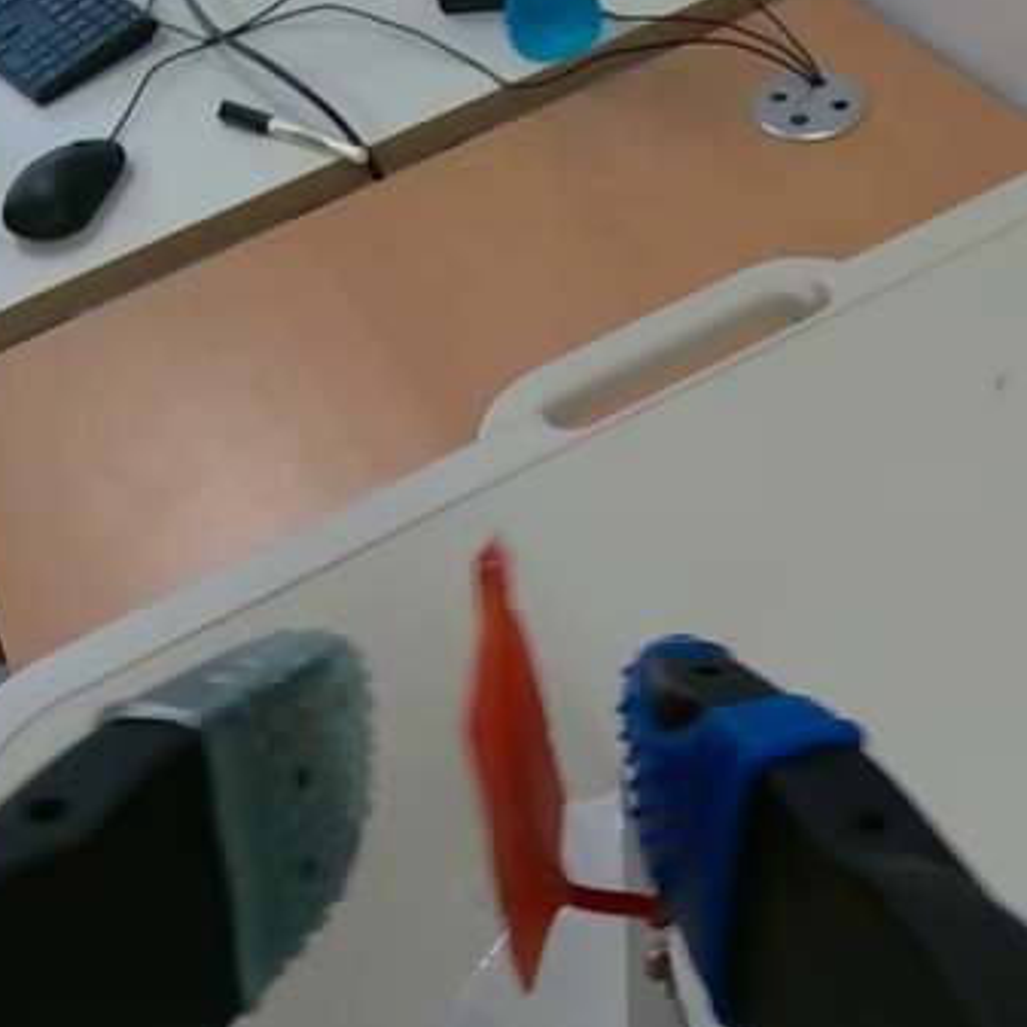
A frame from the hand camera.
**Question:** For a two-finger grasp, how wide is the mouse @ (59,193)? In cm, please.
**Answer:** Roughly 5.6 centimeters.

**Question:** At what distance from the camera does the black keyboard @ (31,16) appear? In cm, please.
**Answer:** 94.1 centimeters, roughly.

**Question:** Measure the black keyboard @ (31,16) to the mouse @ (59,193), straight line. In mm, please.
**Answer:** I'd say 267 millimeters.

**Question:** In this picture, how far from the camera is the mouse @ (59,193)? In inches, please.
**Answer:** Close to 31.2 inches.

